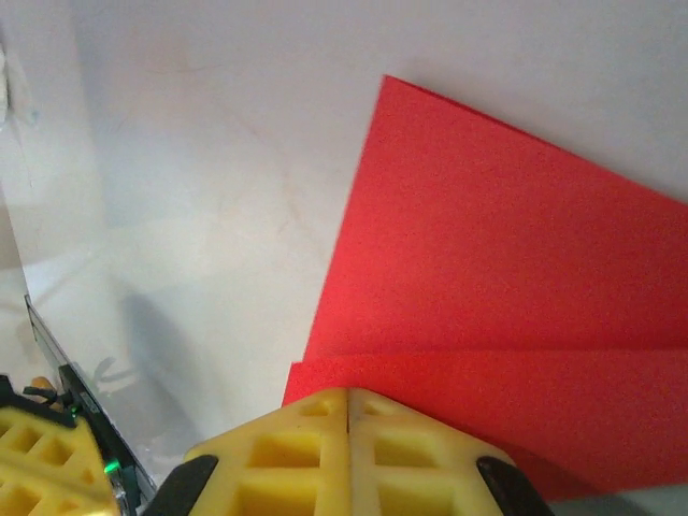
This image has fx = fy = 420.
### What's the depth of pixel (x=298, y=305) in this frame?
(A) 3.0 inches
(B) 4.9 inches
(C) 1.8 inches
B

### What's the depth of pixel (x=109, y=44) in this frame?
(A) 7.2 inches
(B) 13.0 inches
A

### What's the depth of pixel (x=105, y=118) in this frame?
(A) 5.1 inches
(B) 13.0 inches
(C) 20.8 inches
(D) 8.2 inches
D

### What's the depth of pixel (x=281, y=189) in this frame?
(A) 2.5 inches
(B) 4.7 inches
B

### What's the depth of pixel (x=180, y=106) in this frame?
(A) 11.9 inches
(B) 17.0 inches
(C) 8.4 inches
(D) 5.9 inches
D

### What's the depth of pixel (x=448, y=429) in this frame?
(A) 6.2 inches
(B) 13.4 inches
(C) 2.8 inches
C

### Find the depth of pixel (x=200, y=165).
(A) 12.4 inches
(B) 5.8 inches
B

